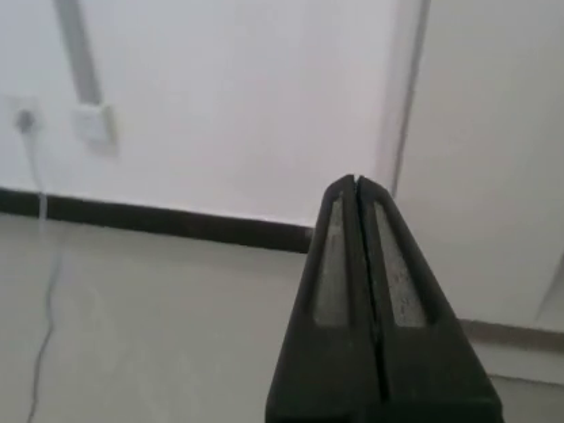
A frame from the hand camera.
What depth would a depth sensor at the camera report for the floor seen at (91,340)?
A) 1.379 meters B) 0.849 meters
B) 0.849 meters
Distance of the point at (467,67) from the lens?
A) 0.483 meters B) 0.228 meters
A) 0.483 meters
Say the depth of the point at (88,3).
A) 1.528 meters B) 0.249 meters C) 0.835 meters D) 0.456 meters
C) 0.835 meters
Between the point at (517,298) and the point at (547,26), which is nearer the lens?
A) the point at (547,26) B) the point at (517,298)
A) the point at (547,26)
Which sits in front relative to the camera, the point at (434,105) or the point at (94,38)?
A) the point at (434,105) B) the point at (94,38)
A) the point at (434,105)
